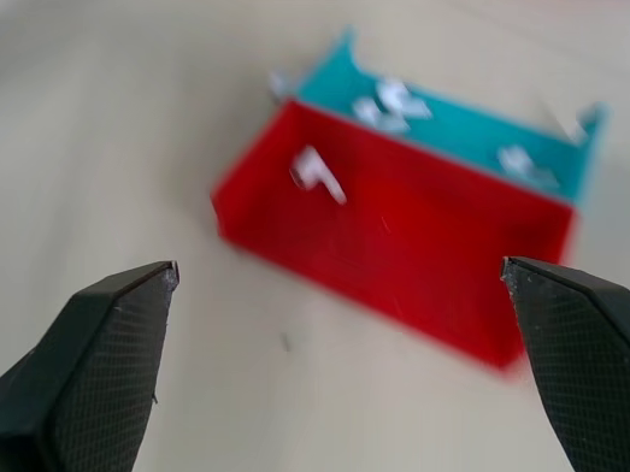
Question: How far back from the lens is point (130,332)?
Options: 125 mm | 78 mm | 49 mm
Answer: 78 mm

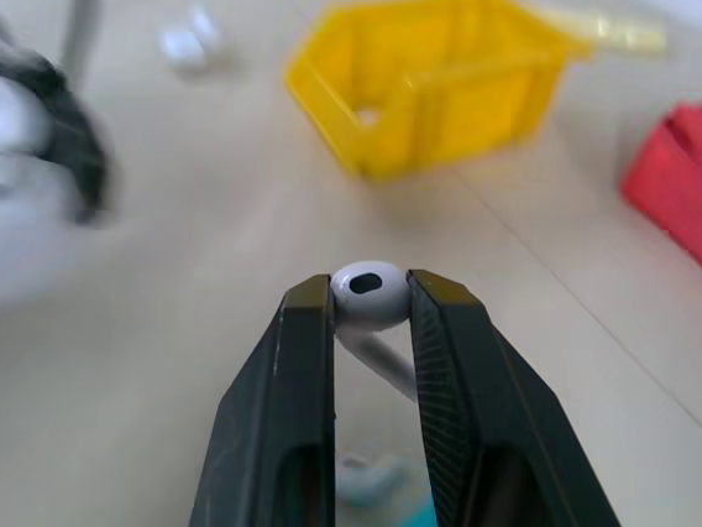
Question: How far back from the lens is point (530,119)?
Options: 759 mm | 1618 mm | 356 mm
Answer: 356 mm

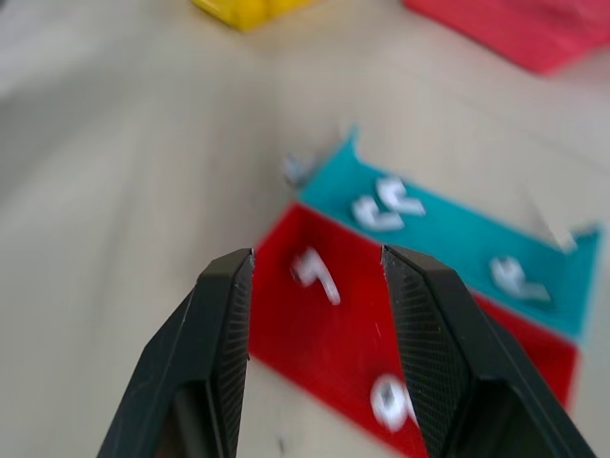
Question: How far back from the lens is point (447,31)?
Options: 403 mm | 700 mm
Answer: 403 mm

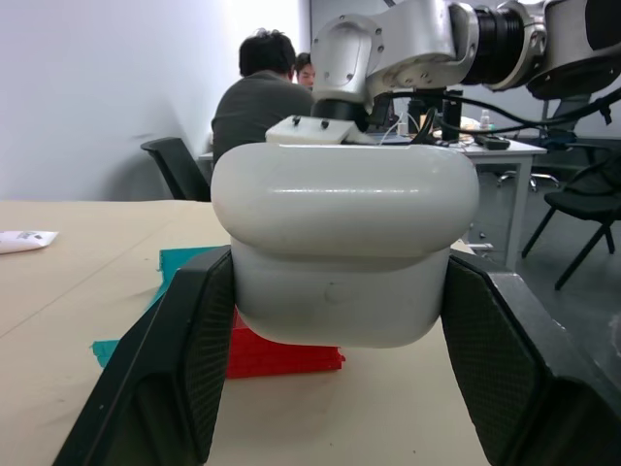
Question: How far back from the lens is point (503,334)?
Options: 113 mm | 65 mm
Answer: 65 mm

